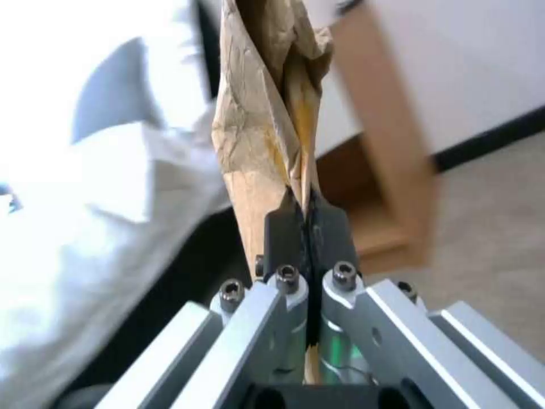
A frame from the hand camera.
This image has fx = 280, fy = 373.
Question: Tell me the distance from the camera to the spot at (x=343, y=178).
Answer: 99.0 cm

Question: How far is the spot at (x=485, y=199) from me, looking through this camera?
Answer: 63.3 cm

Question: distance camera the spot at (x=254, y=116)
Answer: 13.1 cm

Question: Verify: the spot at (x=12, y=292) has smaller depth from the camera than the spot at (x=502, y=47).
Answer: yes

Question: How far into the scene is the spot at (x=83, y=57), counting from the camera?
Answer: 95.9 cm

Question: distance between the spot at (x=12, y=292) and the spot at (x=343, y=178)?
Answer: 88.6 cm

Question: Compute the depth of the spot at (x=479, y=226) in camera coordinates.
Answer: 59.0 cm

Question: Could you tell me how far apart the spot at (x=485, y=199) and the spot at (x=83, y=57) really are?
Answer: 125.3 cm

